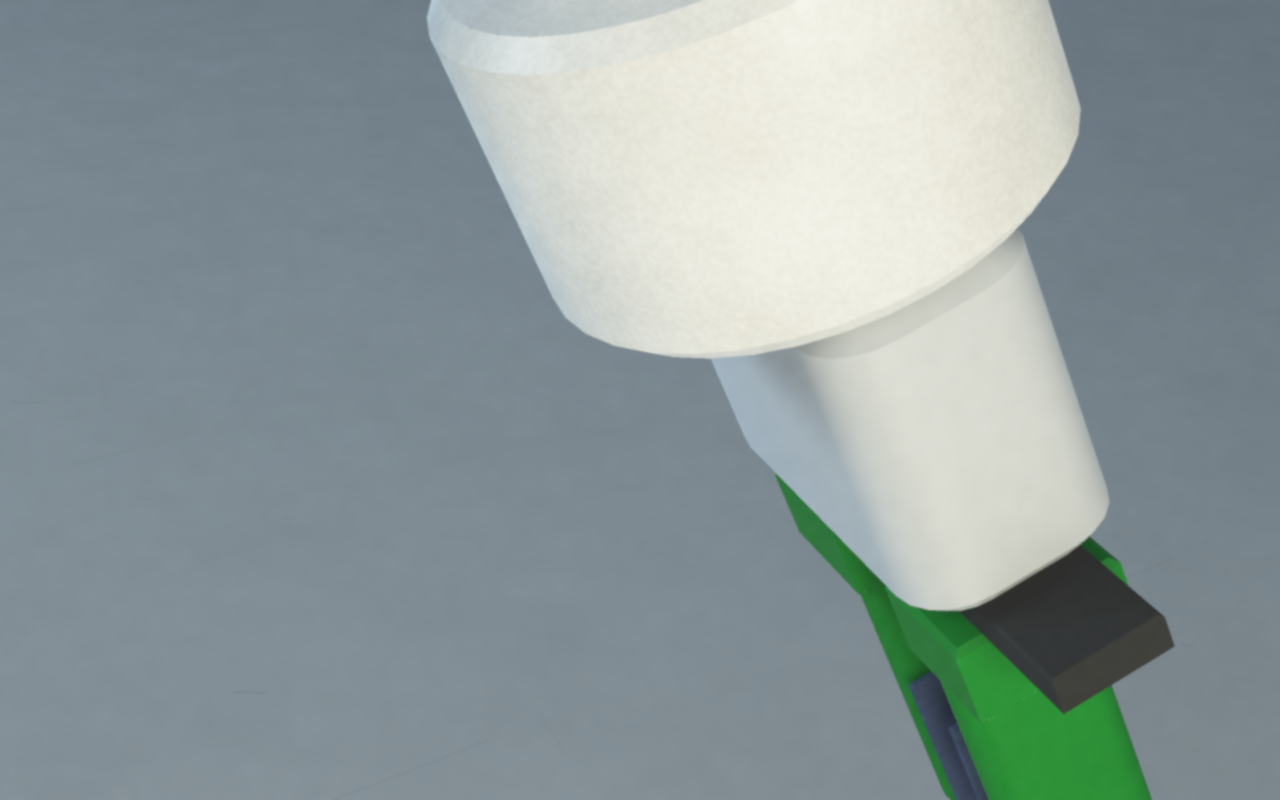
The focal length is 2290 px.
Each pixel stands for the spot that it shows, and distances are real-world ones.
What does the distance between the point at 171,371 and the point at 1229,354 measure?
587mm

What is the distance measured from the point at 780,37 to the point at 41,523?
34.43 inches

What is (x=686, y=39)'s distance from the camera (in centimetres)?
24.5

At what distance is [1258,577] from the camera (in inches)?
40.41

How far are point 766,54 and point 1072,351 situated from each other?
106.4 centimetres

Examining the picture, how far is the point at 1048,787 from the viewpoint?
1.079ft

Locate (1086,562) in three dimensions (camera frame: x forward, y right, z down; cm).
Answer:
(29.3, 5.7, 2.1)

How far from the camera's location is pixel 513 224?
1.487 m

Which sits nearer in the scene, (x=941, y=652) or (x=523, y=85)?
(x=523, y=85)

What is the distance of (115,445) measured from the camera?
1.148 metres

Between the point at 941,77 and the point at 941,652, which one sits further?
the point at 941,652

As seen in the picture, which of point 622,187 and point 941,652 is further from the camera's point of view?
point 941,652

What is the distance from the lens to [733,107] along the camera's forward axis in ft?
0.817

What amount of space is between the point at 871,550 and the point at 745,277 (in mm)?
51

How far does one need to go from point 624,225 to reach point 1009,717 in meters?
0.102

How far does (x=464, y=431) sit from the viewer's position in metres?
1.170

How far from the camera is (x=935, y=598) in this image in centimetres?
29.1

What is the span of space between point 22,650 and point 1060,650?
0.740 metres

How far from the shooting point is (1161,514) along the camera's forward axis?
42.79 inches

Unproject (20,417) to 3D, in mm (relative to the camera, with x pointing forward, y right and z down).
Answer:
(1180, -320, 9)

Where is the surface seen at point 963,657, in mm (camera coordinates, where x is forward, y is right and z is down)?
(298, 42, 34)
